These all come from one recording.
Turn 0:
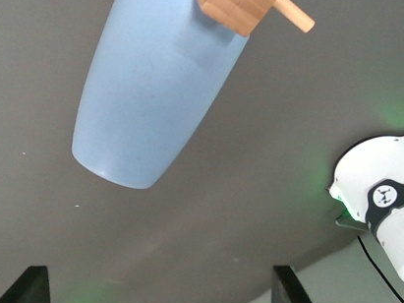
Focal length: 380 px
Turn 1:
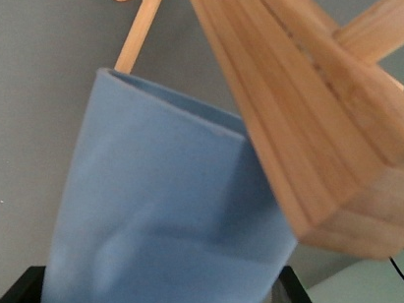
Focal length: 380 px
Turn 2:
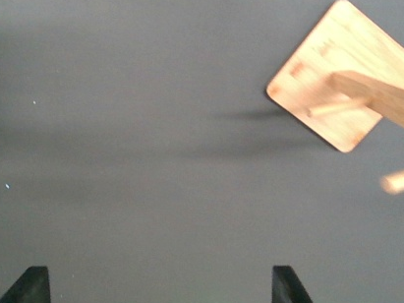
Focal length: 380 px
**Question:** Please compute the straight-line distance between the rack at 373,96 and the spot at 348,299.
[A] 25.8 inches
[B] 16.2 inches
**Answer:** [B] 16.2 inches

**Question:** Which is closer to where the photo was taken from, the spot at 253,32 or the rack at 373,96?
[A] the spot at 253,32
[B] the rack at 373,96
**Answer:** [B] the rack at 373,96

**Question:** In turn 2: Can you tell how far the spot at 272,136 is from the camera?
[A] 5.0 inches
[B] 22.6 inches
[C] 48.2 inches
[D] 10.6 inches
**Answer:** [B] 22.6 inches

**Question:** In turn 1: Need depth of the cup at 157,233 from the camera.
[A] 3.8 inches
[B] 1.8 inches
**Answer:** [A] 3.8 inches

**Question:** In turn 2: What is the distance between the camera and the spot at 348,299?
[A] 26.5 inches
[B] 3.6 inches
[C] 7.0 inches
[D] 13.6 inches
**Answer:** [A] 26.5 inches

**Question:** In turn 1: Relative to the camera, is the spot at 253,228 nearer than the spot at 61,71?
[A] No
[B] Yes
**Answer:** [B] Yes

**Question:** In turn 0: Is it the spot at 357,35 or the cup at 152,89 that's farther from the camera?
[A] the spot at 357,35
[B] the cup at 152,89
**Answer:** [A] the spot at 357,35

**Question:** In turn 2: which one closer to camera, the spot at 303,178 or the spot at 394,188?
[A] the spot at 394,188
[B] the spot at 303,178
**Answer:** [A] the spot at 394,188

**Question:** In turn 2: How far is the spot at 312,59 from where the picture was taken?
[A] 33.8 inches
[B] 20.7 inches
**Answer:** [B] 20.7 inches

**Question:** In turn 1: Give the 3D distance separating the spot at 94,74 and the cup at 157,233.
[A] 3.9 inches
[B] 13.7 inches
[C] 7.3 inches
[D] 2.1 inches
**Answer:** [B] 13.7 inches

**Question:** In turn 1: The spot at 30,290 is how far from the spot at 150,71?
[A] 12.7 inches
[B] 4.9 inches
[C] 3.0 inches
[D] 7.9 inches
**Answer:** [A] 12.7 inches

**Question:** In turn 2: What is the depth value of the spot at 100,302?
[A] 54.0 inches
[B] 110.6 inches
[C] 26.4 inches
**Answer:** [C] 26.4 inches

